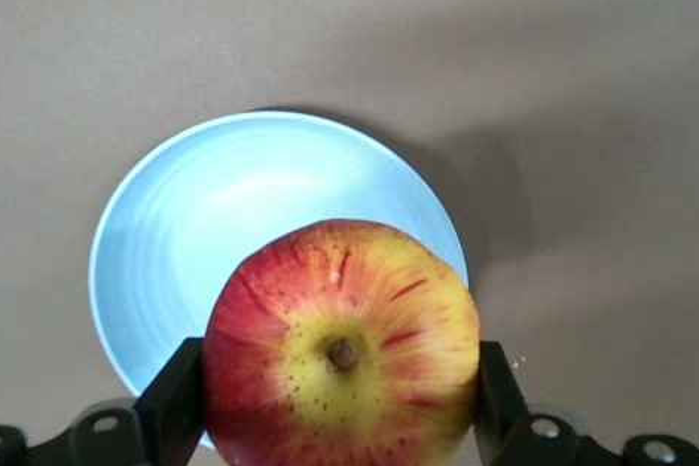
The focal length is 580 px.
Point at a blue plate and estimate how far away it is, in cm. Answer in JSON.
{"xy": [243, 179], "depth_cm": 30.8}
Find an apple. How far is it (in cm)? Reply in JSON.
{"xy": [341, 343], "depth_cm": 13.3}
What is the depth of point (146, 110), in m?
0.307
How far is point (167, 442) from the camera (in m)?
0.124
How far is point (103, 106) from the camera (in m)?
0.307
